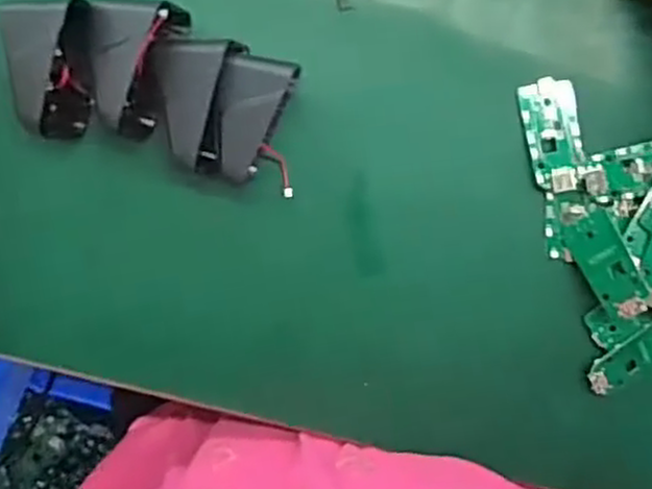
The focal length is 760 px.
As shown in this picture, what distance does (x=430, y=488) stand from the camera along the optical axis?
40.4 cm

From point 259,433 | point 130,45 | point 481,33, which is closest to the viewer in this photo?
point 130,45

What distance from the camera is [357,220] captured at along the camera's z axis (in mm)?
439

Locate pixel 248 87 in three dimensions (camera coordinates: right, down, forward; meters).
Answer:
(-0.038, -0.078, 0.386)

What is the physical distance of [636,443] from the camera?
467 millimetres

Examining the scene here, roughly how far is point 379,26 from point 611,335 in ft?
0.750

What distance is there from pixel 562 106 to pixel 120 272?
264 millimetres

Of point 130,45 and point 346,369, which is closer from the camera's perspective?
point 130,45

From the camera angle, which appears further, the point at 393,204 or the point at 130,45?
the point at 393,204

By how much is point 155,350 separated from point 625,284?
26.6cm

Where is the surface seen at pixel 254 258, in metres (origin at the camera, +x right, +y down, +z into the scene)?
(-0.040, 0.007, 0.439)

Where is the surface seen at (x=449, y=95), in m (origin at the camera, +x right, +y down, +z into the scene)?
(0.070, -0.085, 0.426)

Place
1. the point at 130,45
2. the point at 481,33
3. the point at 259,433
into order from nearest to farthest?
the point at 130,45 → the point at 481,33 → the point at 259,433

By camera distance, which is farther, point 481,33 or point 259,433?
point 259,433

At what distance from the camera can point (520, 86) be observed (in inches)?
16.88

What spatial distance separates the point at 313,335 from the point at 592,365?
169 mm

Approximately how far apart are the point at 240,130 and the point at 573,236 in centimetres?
19.9

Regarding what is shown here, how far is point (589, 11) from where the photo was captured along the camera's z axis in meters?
0.424

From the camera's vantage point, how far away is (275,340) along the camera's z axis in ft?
1.464

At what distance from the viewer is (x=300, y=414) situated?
0.452 m

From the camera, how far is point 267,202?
1.423 ft

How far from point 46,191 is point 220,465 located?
0.581ft

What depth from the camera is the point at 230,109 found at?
0.389m
